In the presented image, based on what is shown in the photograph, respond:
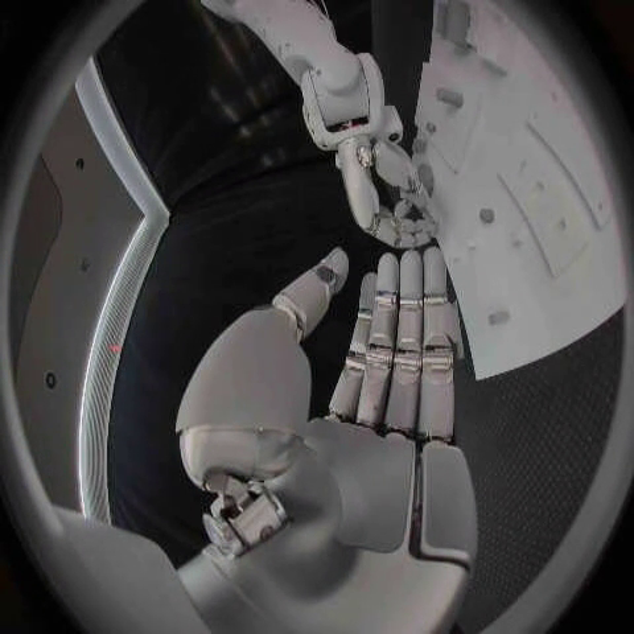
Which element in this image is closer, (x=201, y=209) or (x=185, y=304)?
(x=185, y=304)

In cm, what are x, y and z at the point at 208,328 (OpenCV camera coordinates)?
(-55.0, 3.8, 78.3)

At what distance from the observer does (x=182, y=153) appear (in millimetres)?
895

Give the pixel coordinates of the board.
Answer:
(528,200)

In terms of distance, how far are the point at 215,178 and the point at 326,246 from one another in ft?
3.611

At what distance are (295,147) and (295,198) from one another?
0.368 m

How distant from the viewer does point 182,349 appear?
0.753 m

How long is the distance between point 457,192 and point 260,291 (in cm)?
80.2

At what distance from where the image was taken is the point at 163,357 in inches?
29.16

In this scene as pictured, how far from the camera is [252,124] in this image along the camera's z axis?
0.884 meters

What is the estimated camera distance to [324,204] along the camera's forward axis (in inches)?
40.23

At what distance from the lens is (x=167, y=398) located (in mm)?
632

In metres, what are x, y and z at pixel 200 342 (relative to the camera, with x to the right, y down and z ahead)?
(-0.583, 0.094, 0.757)

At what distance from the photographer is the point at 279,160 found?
1134 millimetres

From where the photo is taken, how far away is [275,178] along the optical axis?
1.198 metres

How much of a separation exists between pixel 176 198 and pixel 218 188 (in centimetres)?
44.7
